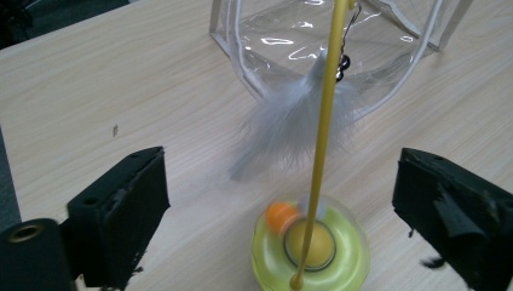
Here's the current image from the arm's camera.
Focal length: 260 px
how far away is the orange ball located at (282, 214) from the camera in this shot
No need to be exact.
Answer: Around 8in.
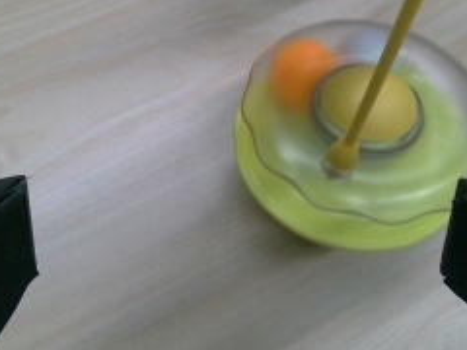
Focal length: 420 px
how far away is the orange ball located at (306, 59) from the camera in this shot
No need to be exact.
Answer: Around 6in.
